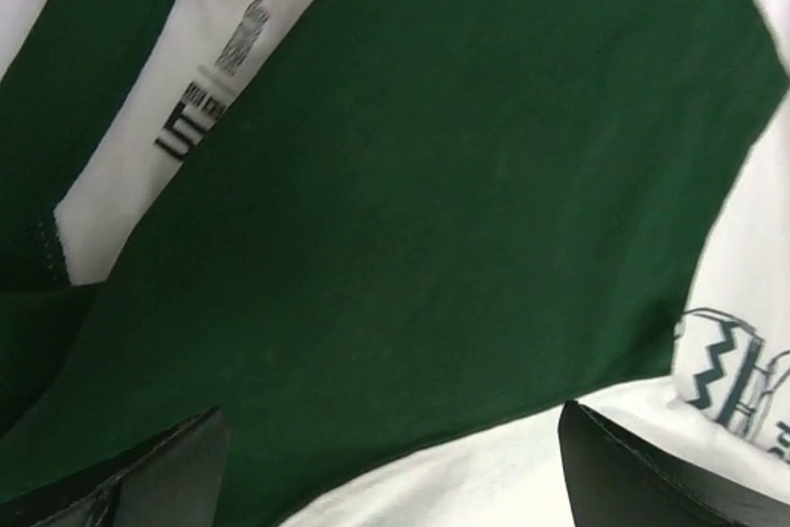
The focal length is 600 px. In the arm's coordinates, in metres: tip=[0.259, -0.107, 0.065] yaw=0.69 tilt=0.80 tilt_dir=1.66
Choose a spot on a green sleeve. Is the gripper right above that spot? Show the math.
Green sleeve: at (404, 209)
Going straight down, the gripper lands at: (308, 370)
Offset right in the image ≈ 0.035 m
Offset up in the image ≈ 0.050 m
Image right, in the arm's axes = (cos(yaw), sin(yaw)) = (cos(0.69), sin(0.69)) = (0.771, 0.637)
Image up, in the arm's axes = (-sin(yaw), cos(yaw)) = (-0.637, 0.771)
Move = offset right * image right + offset up * image up = 0.035 * (0.771, 0.637) + 0.050 * (-0.637, 0.771) = (-0.005, 0.061) m
New position = tip + move = (0.259, -0.107) + (-0.005, 0.061) = (0.254, -0.046) m
Distance to move = sqrt((-0.005)^2 + 0.061^2) = 0.061 m
Lined up (within 0.02 m)? 0.061 >= 0.02, so no
